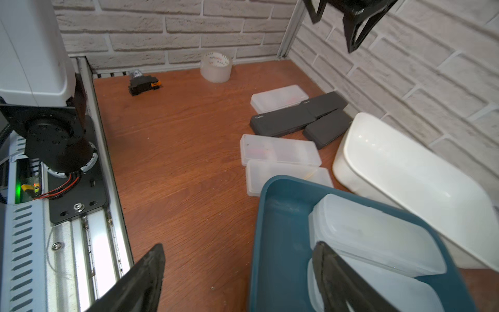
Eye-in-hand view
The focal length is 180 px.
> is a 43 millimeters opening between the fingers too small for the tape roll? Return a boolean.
true
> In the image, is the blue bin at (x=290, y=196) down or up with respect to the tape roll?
down
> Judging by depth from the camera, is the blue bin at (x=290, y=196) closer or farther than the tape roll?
closer
